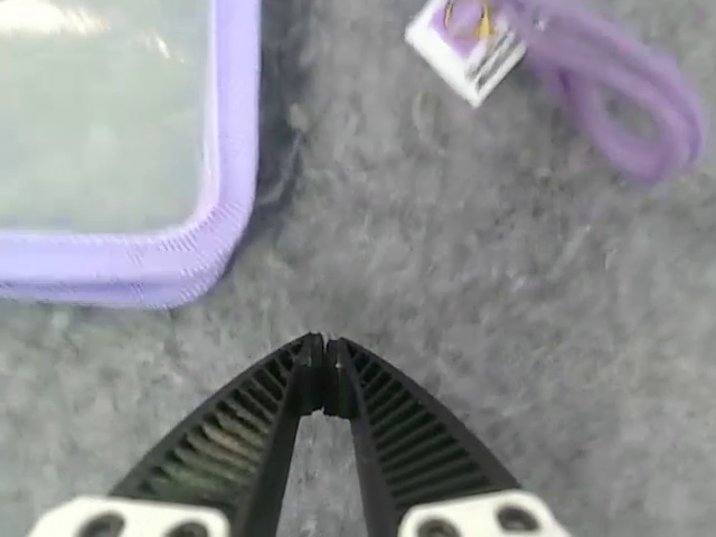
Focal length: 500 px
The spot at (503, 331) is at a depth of 14cm.
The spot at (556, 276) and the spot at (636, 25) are 8cm apart.
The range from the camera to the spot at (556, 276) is 14cm.
